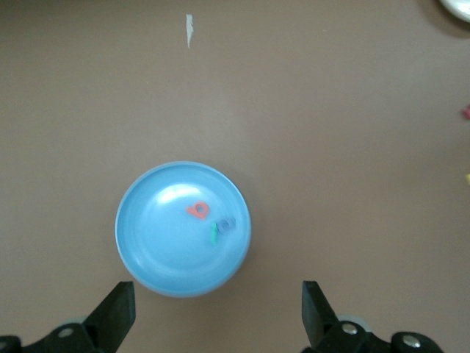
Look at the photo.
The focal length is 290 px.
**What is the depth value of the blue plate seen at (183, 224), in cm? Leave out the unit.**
44.3

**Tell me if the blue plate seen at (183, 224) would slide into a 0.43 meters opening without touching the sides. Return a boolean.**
true

